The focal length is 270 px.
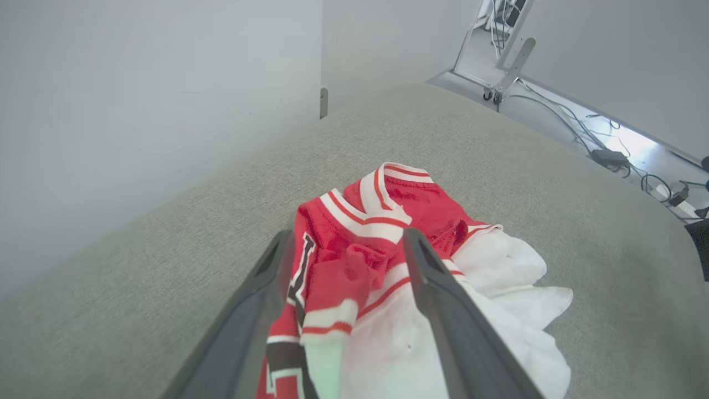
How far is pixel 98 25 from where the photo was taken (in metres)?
0.246

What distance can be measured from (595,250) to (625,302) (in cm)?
6.2

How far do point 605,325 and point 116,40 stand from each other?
0.546 m

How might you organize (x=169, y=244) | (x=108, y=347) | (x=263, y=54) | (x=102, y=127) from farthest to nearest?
1. (x=263, y=54)
2. (x=102, y=127)
3. (x=169, y=244)
4. (x=108, y=347)

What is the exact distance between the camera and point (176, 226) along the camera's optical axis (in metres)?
0.229

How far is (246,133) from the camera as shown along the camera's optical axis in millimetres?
460

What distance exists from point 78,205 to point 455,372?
17.05 inches

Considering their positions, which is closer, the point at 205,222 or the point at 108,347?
the point at 108,347

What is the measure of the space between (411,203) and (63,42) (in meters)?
0.353

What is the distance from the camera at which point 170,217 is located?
0.236 m

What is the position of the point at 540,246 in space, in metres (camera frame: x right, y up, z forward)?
(0.194, -0.037, 0.279)

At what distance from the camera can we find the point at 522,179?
35.5cm

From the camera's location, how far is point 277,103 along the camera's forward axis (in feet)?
1.589

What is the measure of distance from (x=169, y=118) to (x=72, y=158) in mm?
114

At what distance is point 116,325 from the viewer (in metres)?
0.171

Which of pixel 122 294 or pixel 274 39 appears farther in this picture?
pixel 274 39

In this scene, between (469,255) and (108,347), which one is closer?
(108,347)

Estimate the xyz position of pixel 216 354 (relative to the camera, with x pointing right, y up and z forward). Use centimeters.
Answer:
(-3.1, -3.2, 6.0)

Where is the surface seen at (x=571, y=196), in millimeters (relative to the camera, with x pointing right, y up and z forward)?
(290, 20, 355)

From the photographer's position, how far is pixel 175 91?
1.106 ft

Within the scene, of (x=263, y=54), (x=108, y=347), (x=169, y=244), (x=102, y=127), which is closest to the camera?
(x=108, y=347)

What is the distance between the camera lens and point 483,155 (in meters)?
0.375

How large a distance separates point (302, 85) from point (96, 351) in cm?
48.1
